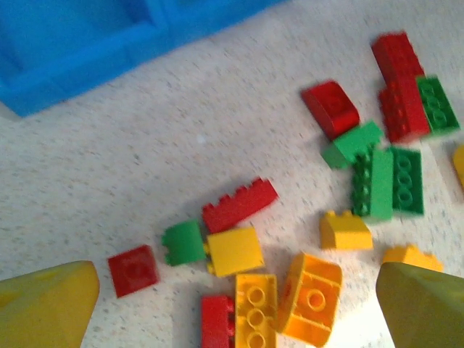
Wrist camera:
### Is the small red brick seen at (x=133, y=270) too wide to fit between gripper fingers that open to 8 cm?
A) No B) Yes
A

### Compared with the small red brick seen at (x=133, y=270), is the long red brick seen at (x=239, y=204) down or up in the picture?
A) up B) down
A

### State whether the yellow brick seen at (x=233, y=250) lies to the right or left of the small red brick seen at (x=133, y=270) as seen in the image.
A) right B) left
A

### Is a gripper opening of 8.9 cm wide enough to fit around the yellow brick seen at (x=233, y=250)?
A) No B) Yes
B

